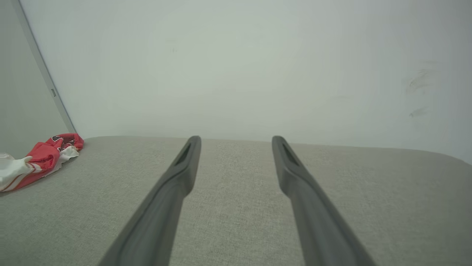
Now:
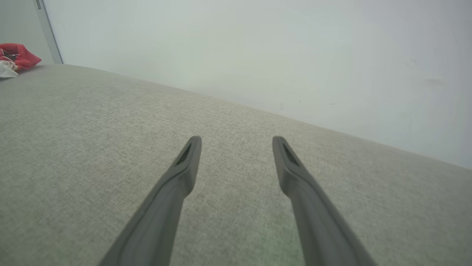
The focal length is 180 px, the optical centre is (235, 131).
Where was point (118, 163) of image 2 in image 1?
hidden
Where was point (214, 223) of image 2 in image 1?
[231, 194]
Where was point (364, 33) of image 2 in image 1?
[290, 80]
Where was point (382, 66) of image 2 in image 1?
[307, 96]
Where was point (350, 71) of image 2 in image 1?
[290, 102]
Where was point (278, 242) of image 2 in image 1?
[255, 193]
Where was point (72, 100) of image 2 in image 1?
[133, 163]
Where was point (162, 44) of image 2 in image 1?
[161, 107]
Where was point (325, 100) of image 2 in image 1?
[281, 122]
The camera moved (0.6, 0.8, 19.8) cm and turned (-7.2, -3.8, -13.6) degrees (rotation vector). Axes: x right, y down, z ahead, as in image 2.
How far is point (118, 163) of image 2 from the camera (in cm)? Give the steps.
Match in image 1: hidden, so can't triangulate
Estimated depth ≈ 14.2 cm
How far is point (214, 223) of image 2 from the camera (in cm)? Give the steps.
Match in image 1: (231, 194)
Lens distortion: small
Without the rotation = (231, 194) rotated by (7.2, 3.8, 13.6) degrees = (231, 168)
Disparity in y = 168 − 223 = -55 px
Pixels from centre = 168 − 131 = 37 px
Depth = (focal length × move down − pixels from centre × move ahead) / disparity = (180 × 0.8 − 37 × 19.8) / (-55) = (144 − 732.6) / (-55) = -588.6 / (-55) = 10.7 cm
